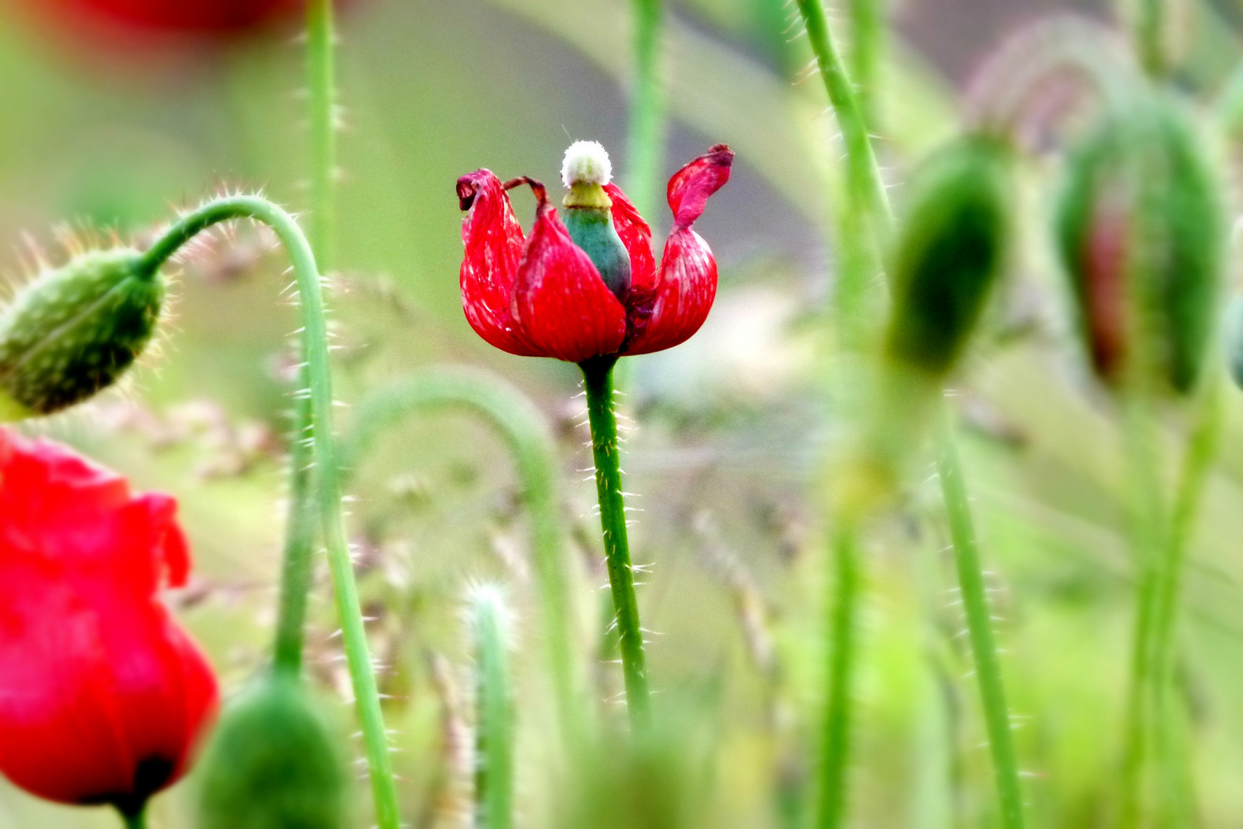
The distance of the green seed pod near x=1144, y=248 from the red petal near x=680, y=264 is about 4.2cm.
The depth of the red petal near x=680, y=264 is 20.5cm.
The direct distance between pixel x=567, y=293 and the flower stalk base near x=617, y=532 works out to 2.2cm.
The Euclidean distance from pixel x=90, y=489 to pixel x=605, y=332 measures 5.5cm.
